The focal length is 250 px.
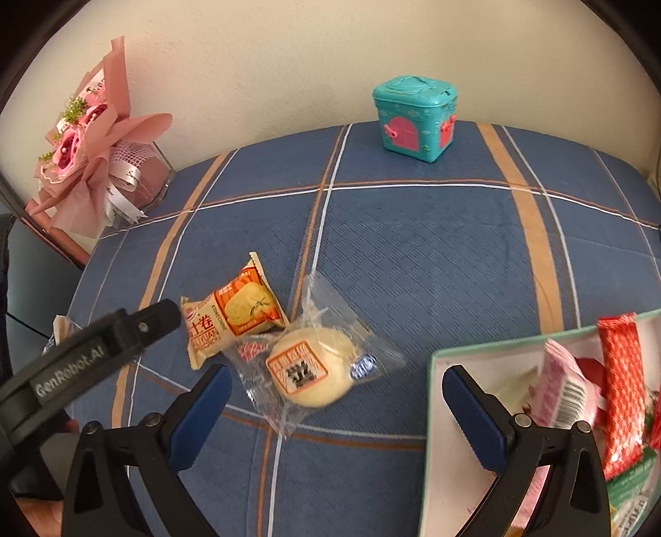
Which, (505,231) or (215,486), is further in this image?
(505,231)

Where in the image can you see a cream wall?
(269,62)

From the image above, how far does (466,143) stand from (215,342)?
351mm

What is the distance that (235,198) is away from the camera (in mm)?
293

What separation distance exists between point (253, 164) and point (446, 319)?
325 mm

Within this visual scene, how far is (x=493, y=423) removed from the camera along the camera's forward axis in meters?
0.061

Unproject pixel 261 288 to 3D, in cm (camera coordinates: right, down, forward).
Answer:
(-5.5, -0.1, 18.7)

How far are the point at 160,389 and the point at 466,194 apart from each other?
0.364 m

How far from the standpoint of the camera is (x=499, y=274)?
0.171m

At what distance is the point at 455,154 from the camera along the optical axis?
0.243 metres

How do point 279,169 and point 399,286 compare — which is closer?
point 399,286

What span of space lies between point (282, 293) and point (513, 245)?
0.673 feet

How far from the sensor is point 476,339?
157 mm

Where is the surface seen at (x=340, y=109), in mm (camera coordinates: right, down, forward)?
(9, -288, 329)

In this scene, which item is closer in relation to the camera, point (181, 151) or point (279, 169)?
point (279, 169)

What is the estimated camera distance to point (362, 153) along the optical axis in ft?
0.899

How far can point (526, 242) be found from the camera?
0.174 m

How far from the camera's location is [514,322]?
0.154 metres
